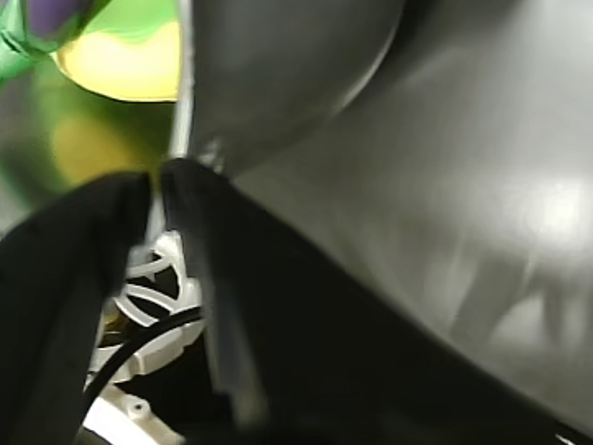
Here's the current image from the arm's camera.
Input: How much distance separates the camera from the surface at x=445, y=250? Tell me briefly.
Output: Looks like 240 mm.
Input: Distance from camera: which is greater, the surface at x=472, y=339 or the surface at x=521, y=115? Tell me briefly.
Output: My answer is the surface at x=472, y=339.
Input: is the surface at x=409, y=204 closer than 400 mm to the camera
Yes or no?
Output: yes
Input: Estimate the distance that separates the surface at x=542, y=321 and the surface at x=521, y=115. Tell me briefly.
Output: My estimate is 70 mm.
